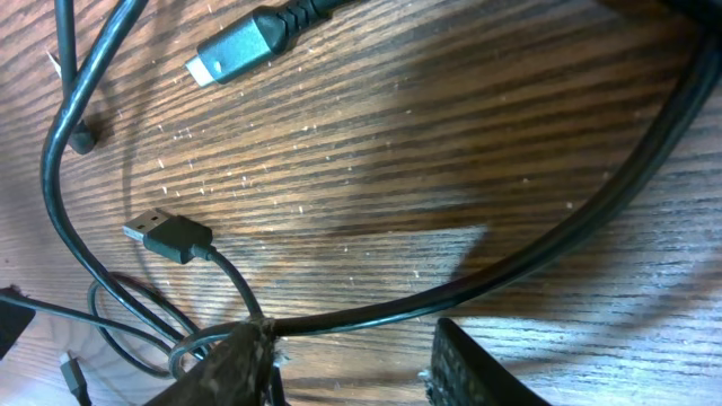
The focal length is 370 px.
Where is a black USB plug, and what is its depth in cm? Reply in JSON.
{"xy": [172, 235], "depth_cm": 13.0}
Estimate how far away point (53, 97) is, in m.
0.145
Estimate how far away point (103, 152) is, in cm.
14.6
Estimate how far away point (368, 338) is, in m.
0.122
